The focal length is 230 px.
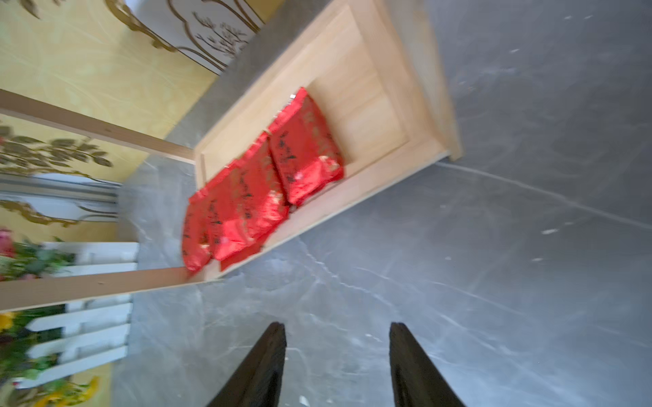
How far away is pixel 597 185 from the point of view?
0.423 ft

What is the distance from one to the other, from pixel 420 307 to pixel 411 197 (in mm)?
78

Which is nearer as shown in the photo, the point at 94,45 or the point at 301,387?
the point at 301,387

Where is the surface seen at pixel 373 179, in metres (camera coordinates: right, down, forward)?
(0.031, -0.018, 0.178)

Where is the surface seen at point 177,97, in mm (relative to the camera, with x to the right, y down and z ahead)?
(-287, -185, 422)

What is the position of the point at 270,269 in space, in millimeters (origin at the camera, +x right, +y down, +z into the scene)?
(-70, 69, 259)

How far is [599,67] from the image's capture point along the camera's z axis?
13.4 cm

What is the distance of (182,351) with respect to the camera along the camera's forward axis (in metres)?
0.335

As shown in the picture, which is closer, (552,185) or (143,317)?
(552,185)

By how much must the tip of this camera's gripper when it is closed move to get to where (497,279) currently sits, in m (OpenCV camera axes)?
(0.105, -0.006, 0.053)

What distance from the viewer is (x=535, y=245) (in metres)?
0.140

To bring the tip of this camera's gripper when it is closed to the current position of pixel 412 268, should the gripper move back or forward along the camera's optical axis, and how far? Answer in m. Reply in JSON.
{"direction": "forward", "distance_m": 0.082}

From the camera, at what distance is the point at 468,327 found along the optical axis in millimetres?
153

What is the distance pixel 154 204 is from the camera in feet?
1.488

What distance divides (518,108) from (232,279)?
32.5 centimetres

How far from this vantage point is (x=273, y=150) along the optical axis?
21.7cm

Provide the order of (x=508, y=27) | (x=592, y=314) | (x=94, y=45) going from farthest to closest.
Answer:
(x=94, y=45), (x=508, y=27), (x=592, y=314)

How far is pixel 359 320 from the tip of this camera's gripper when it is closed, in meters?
0.109

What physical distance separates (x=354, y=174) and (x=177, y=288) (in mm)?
354

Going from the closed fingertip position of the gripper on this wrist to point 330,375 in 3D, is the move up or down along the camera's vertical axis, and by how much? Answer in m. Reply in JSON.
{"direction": "down", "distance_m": 0.090}

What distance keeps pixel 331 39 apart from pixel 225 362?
362 millimetres

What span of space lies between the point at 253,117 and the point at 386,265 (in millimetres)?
223

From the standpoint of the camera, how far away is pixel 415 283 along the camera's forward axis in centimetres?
17.4

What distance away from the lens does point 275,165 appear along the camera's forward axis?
217 mm

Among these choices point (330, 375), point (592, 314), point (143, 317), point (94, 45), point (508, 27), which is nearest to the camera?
point (592, 314)

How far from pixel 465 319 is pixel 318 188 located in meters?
0.138

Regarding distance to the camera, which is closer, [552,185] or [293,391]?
[552,185]
